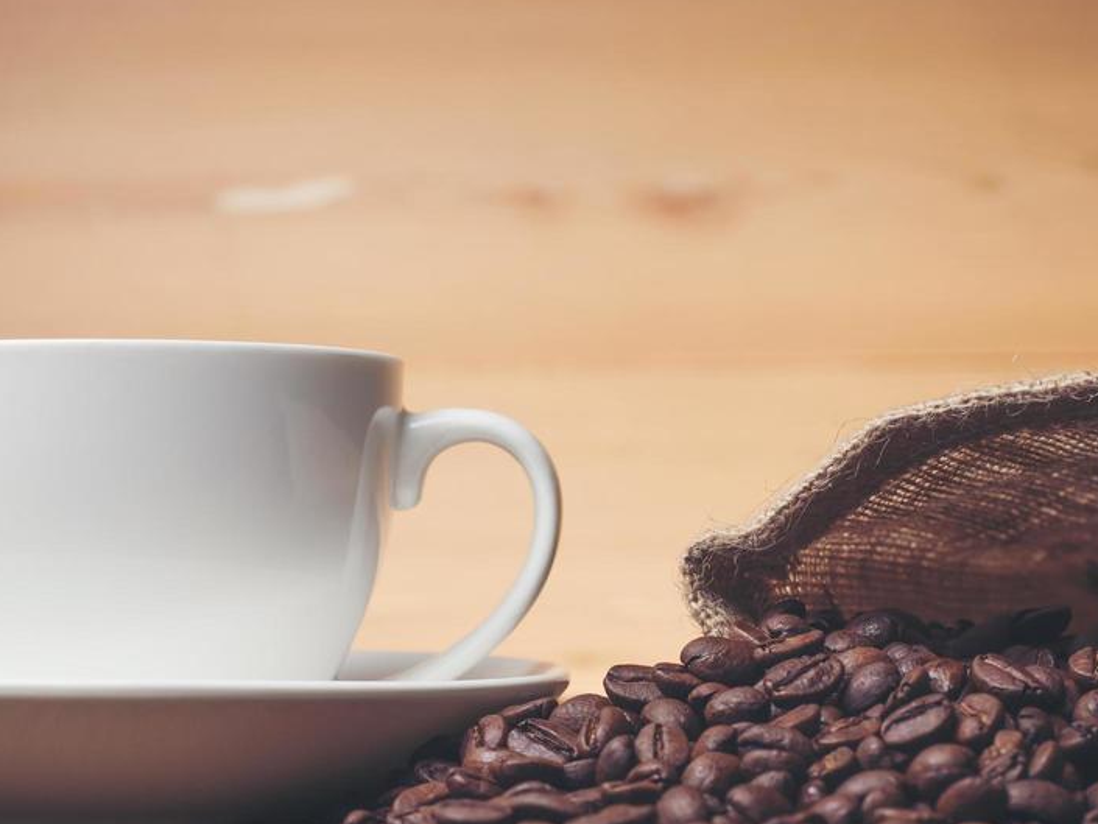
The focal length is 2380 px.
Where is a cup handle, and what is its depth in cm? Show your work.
Pixel: (544, 521)
Endpoints: (471, 410), (482, 662)
Apparent size = √((482 - 471)² + (662 - 410)²) = 252 px
Real size ≈ 4.2 cm
Depth = focal length × real size / apparent size = 2380 × 4.2 / 252 = 39.7 cm
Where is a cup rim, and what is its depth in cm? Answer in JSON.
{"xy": [97, 346], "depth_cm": 35.7}
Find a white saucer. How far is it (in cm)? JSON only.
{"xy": [47, 740], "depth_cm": 33.2}
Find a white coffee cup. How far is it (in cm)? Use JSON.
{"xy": [126, 507], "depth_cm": 36.1}
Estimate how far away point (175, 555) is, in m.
0.36
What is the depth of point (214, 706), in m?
0.33
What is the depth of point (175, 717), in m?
0.33
